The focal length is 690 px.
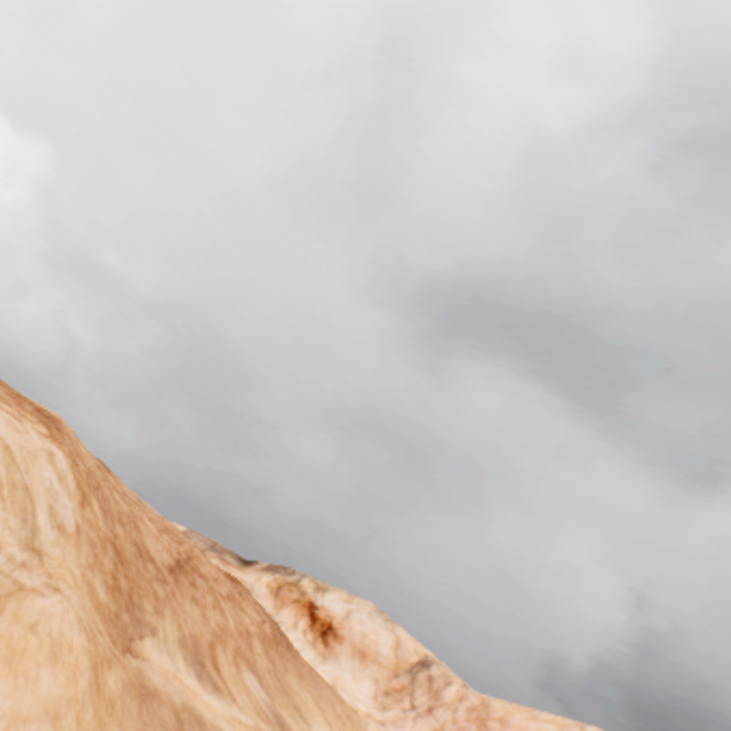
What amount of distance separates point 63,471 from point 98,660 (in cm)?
162

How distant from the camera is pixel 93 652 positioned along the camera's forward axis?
4.17 meters

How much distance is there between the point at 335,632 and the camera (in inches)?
1173

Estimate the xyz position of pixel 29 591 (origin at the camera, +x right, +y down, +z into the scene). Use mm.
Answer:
(-2166, 1465, 4005)

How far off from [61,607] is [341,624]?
27.9m

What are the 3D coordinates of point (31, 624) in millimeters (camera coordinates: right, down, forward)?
(-2101, 1634, 3887)

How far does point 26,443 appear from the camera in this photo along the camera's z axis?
4.93 meters

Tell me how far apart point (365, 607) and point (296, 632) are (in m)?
3.63

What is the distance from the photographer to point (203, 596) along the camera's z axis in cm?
655

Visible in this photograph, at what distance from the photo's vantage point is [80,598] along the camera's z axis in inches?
176

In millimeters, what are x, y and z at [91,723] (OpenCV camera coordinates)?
(-1728, 2273, 3882)

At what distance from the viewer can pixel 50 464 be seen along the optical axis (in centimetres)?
503

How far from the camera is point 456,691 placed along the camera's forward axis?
96.0 ft

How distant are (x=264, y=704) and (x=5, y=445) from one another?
3.36 metres

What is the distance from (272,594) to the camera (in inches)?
1243

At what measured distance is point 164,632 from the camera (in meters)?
5.54

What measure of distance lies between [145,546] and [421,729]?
24668mm
